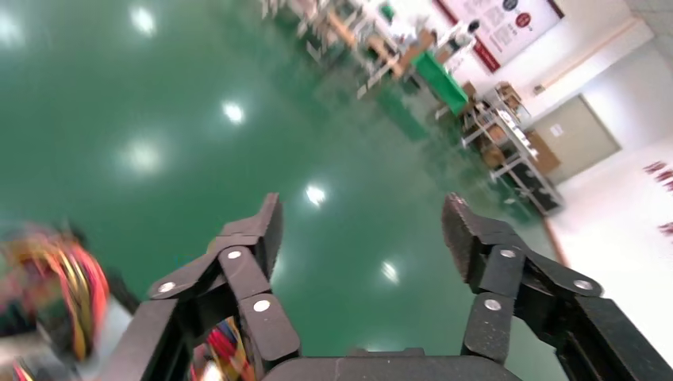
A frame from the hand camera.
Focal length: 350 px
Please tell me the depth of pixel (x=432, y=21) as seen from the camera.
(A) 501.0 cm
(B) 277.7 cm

A

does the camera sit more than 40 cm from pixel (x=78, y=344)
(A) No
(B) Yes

A

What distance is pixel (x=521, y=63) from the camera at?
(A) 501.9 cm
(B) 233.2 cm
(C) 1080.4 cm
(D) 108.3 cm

A

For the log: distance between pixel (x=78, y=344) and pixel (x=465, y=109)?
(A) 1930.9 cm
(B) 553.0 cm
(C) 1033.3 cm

B

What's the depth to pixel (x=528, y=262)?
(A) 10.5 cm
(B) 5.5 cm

A

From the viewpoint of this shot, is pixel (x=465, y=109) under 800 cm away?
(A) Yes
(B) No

A

